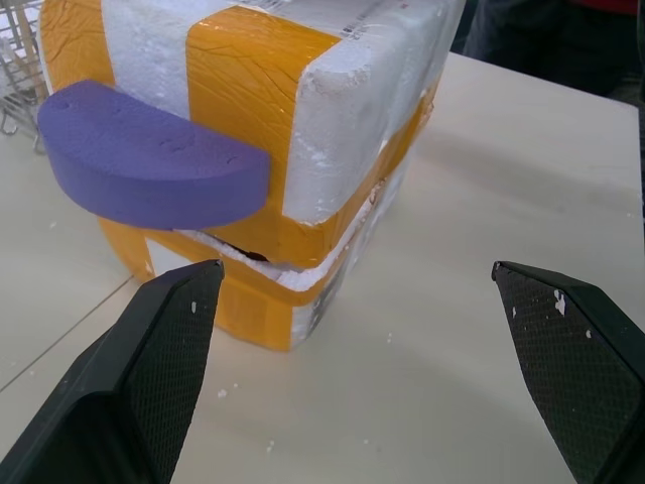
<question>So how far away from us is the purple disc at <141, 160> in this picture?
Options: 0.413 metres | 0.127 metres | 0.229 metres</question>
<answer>0.127 metres</answer>
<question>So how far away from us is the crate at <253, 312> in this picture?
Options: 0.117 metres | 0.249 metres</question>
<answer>0.249 metres</answer>
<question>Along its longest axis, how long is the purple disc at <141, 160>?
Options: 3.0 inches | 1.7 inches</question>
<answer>3.0 inches</answer>
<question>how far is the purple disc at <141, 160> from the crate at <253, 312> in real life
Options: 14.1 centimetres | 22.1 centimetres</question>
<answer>14.1 centimetres</answer>
